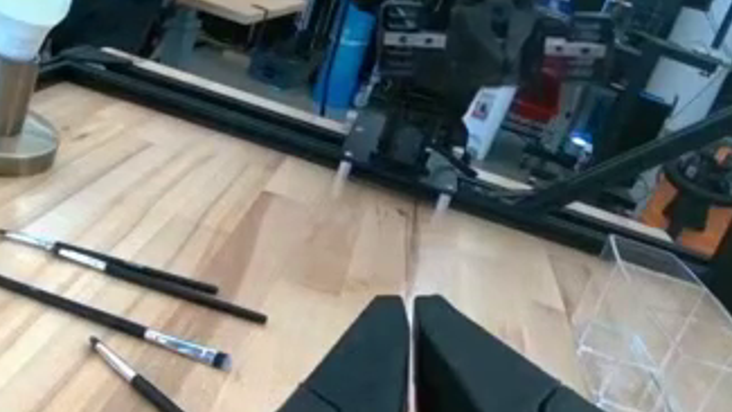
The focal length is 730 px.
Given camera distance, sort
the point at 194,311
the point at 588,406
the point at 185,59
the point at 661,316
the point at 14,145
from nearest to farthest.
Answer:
1. the point at 588,406
2. the point at 194,311
3. the point at 14,145
4. the point at 661,316
5. the point at 185,59

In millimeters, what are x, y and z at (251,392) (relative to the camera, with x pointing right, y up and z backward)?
(-61, -99, -386)

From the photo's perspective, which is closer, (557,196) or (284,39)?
(557,196)

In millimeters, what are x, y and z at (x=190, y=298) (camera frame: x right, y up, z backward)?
(-109, -57, -447)

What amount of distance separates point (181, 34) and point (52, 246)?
1.85 metres

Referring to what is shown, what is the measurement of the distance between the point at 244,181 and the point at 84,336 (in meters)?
0.28

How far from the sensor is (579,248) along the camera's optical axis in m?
0.77

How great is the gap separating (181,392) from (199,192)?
26.0 centimetres

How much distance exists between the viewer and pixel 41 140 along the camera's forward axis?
55.2 cm

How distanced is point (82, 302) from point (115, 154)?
23.8cm

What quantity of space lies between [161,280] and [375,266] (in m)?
0.18

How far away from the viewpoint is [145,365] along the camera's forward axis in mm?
378

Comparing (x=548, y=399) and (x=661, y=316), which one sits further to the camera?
(x=661, y=316)

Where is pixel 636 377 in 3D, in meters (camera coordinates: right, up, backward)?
(0.199, -0.126, -0.541)

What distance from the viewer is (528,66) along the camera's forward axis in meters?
0.57

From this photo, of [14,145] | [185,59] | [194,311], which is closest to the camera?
[194,311]

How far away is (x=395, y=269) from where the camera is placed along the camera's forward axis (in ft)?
1.91

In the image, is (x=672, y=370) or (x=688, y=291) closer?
(x=672, y=370)

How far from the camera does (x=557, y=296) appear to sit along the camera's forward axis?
0.64m

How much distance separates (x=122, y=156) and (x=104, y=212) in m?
0.12

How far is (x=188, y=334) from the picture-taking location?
415mm

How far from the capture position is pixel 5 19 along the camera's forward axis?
49.0 centimetres

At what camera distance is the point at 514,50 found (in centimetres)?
54.2
